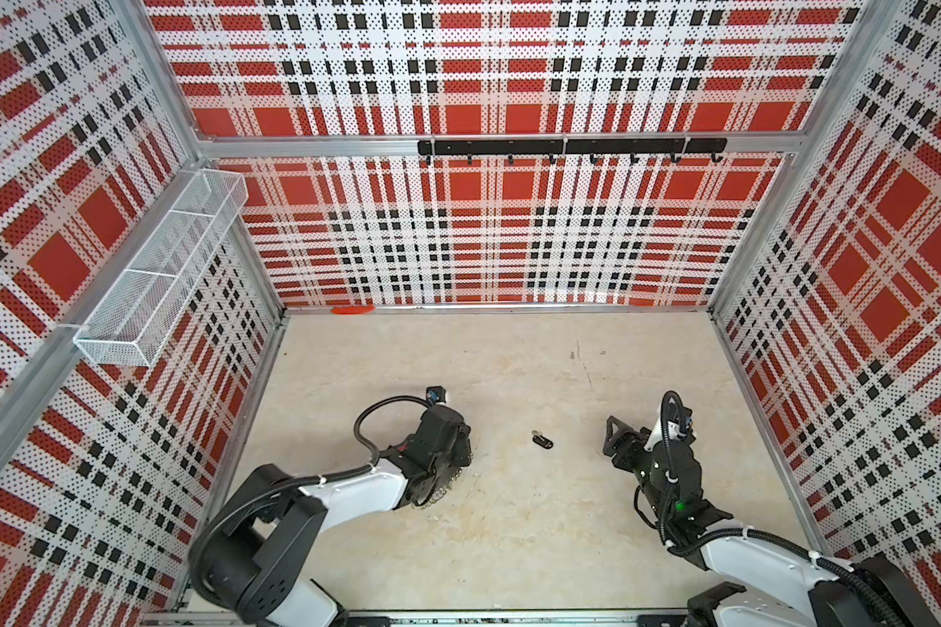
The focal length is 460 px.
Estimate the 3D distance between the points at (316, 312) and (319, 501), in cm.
89.0
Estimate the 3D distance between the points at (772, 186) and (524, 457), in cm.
79.3
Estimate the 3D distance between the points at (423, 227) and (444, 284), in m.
0.195
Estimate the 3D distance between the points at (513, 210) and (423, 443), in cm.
61.7
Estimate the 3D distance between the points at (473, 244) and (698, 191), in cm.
52.1
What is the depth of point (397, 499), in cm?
64.1
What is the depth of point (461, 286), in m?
1.288
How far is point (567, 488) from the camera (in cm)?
92.8
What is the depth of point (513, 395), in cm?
108.2
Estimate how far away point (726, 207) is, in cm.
106.0
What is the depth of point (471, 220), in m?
1.097
